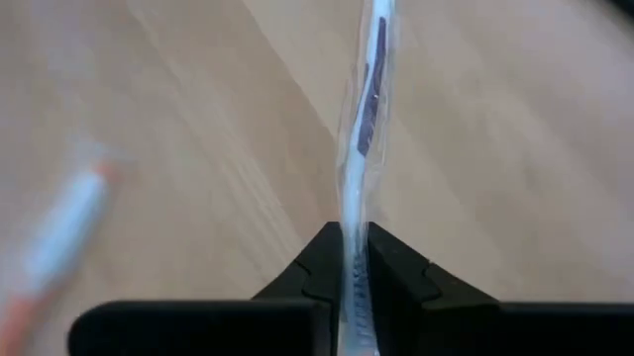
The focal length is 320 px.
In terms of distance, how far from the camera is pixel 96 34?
209 mm

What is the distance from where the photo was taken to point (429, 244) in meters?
0.176

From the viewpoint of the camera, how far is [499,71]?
239 mm

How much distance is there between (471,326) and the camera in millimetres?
42

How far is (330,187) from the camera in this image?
0.184m

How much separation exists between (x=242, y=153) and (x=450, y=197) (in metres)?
0.125

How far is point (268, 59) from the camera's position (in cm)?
21.8

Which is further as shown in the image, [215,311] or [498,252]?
[498,252]

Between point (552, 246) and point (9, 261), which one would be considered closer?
point (9, 261)

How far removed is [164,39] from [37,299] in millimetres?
166

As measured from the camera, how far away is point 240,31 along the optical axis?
22.6 centimetres

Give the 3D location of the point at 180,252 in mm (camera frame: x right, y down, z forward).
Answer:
(-68, 36, 159)

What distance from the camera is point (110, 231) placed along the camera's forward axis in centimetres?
15.9

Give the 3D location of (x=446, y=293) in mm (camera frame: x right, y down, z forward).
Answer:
(24, 21, 61)

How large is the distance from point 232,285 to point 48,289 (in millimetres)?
82

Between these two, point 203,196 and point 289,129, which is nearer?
point 203,196

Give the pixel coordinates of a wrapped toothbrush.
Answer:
(362, 118)

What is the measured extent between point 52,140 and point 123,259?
0.269ft
